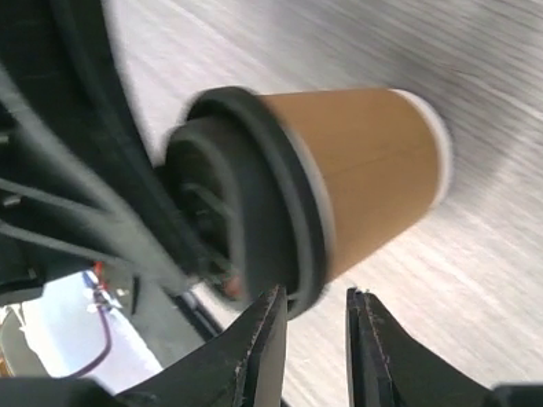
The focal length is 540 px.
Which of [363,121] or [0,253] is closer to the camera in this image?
[363,121]

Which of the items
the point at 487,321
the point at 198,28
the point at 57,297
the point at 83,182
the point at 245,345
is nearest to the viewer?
the point at 245,345

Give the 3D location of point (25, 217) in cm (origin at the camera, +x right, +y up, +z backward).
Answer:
(-9.2, -0.6, -21.2)

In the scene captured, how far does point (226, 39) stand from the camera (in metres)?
0.34

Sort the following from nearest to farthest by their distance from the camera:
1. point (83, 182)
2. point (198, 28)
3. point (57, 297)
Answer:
point (83, 182) < point (198, 28) < point (57, 297)

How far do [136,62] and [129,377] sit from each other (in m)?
0.40

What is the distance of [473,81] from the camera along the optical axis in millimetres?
215

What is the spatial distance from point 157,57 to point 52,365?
0.77m

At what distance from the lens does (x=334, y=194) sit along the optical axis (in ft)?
0.58

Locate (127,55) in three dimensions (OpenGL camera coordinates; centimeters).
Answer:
(-11.3, 11.6, -44.6)

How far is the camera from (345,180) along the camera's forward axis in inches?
7.14

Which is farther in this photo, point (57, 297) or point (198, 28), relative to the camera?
point (57, 297)

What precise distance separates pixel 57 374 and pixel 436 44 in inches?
38.21

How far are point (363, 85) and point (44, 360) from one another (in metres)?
0.99

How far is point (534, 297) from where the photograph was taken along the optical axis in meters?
0.22

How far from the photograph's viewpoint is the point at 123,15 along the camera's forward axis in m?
0.43

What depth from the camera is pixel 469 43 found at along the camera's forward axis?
21.2 cm

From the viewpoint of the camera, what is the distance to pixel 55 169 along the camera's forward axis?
0.643ft

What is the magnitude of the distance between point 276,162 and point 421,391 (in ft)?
0.33

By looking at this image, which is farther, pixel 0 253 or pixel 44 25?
pixel 0 253

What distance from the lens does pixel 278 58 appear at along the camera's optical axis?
305mm

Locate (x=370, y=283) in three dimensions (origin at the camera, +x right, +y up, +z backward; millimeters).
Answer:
(55, -45, -294)

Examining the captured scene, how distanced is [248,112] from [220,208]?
3.4 centimetres
